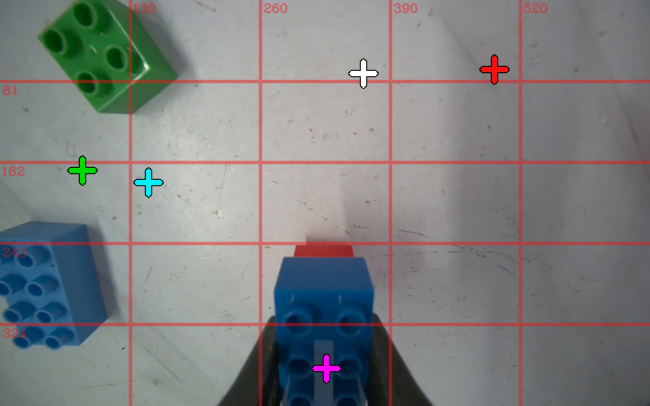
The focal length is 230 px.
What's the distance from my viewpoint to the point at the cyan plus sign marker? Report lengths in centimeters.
12.6
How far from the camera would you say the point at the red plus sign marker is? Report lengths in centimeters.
11.6
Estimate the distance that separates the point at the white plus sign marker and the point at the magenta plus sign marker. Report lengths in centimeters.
12.0
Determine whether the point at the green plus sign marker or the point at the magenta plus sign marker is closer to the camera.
point at the magenta plus sign marker
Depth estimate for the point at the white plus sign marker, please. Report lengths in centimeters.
11.5
